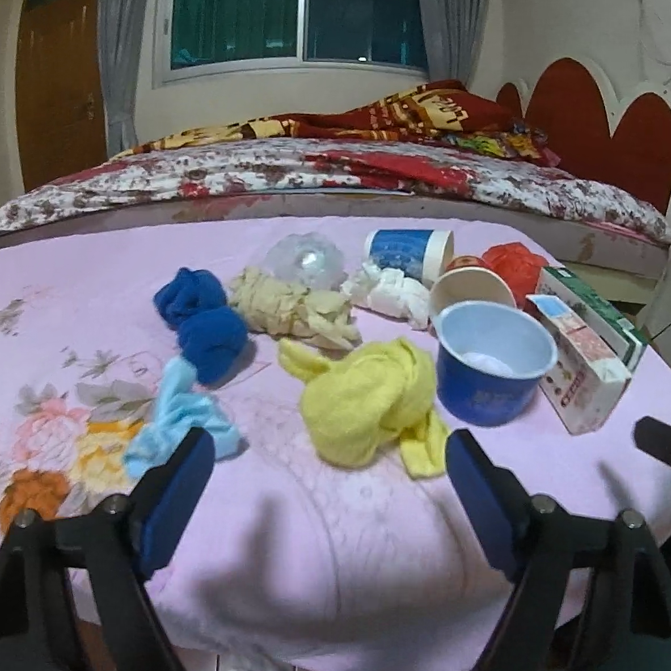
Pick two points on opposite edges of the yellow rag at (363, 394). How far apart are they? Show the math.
True size: about 6.7 cm
Opposite edges: (362, 344), (365, 467)
Size in the image = sqrt((365 - 362)^2 + (467 - 344)^2) = 123 px
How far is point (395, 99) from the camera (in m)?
1.466
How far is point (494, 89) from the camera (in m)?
1.514
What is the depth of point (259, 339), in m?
0.278
